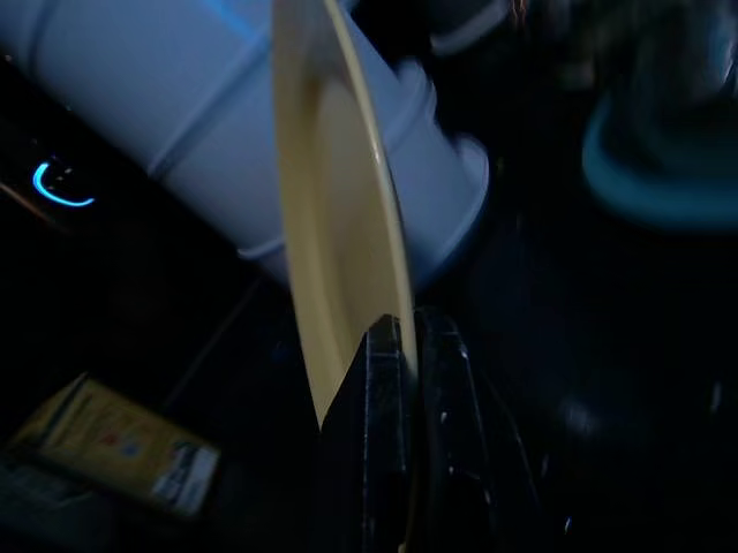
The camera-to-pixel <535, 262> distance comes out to 32 centimeters.
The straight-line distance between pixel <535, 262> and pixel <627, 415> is 13 centimeters.
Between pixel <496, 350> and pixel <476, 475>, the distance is 24 centimeters.
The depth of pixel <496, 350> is 29 centimeters.
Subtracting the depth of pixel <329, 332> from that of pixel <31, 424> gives 10 centimeters.
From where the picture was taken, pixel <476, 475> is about 6 centimeters away.
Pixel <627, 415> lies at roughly 21 centimeters from the camera.
